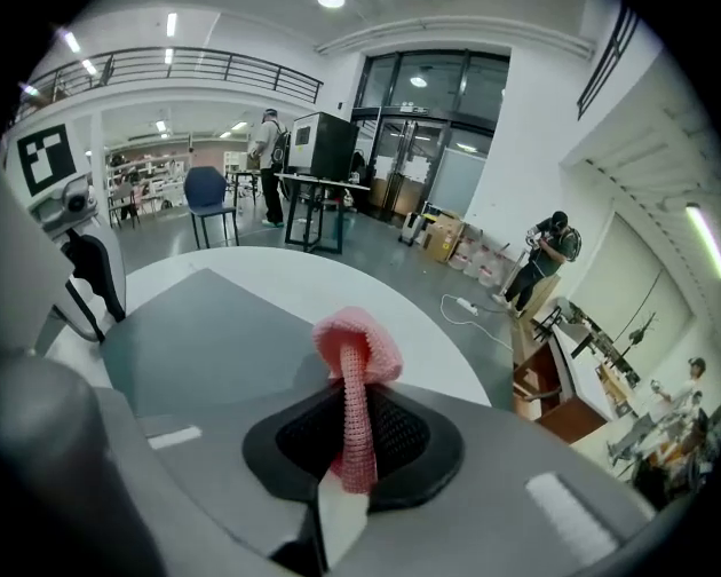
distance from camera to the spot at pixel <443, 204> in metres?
~3.21 m

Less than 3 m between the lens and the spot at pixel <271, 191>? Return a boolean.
true

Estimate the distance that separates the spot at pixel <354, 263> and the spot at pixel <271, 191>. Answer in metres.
~1.46 m

